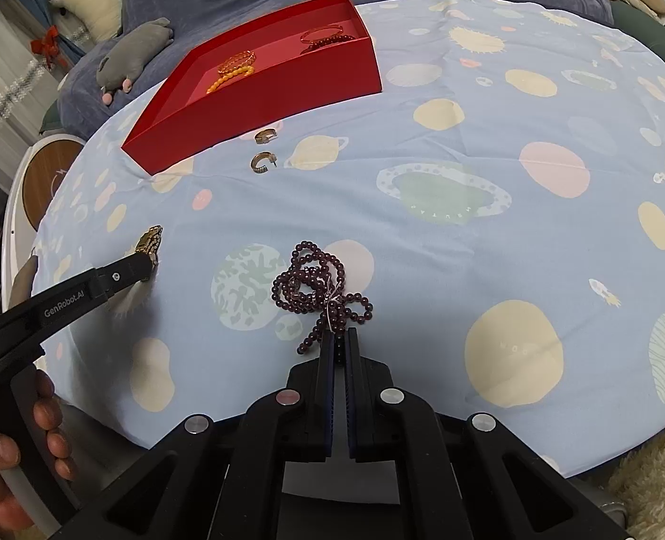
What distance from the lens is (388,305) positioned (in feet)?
0.425

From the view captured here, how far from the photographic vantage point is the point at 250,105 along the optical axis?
19.9 cm

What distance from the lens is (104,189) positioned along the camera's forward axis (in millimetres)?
297

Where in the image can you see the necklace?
(319, 288)

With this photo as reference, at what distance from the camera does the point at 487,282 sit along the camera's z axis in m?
0.119

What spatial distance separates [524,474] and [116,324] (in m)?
0.253

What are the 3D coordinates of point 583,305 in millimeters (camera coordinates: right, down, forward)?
(115, 17, 98)

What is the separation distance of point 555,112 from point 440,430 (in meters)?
0.222

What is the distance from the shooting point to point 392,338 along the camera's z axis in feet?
0.404

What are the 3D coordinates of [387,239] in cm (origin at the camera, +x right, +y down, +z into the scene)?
(2.7, -1.5, 14.3)

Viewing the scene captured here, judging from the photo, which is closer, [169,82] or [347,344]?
[347,344]

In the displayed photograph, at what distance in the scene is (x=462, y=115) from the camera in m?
0.164

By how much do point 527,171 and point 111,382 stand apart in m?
0.311

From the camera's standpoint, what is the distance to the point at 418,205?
0.477ft

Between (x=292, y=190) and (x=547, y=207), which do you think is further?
(x=292, y=190)

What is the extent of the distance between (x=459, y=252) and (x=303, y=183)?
10.1 centimetres

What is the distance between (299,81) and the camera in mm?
184

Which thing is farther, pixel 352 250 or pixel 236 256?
pixel 236 256
